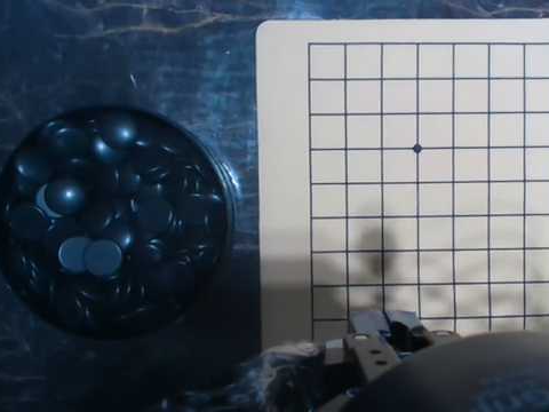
### What is the depth value of the surface at 185,189? I need it in millimeters. Roughly is fine. Number only.
292

### So how far away from us is the surface at 217,163 in this picture? I need it in millimeters. Roughly is fine. Number only.
336

### Say the depth of the surface at 65,158. I need it in millimeters. Roughly is fine. Number only.
287

### From the camera's point of view, how much farther is the surface at 536,137 than the surface at 49,129? I need it in millimeters. Roughly is fine. Number only.
57

### Find the distance between the surface at 300,333 and the camera. I need it in millimeters. Roughly is fine. Number only.
341

### Could you estimate how far the surface at 70,102 is from the camera? I need it in millimeters. Roughly is fine. Number only.
334

